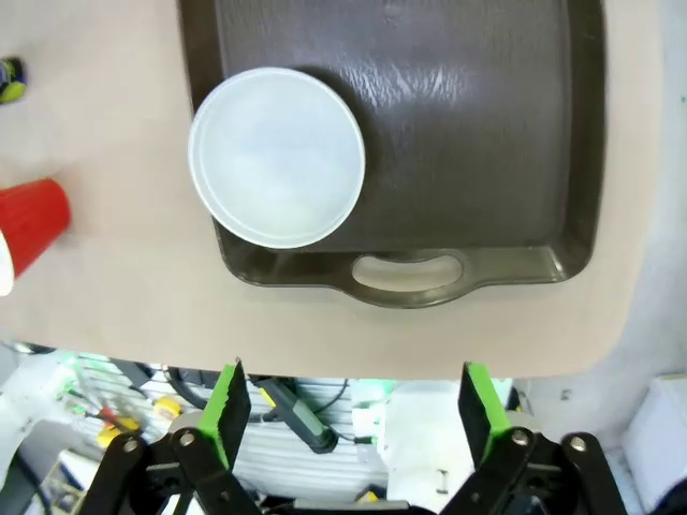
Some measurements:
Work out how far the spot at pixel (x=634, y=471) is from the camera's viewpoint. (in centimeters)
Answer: 146.8cm
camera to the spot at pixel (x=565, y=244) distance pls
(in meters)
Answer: 0.273m
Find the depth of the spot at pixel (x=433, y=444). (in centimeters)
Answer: 46.1cm
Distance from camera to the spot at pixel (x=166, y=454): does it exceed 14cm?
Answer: no
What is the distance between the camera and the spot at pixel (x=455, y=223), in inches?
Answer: 11.3in
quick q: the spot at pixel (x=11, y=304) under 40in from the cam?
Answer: yes
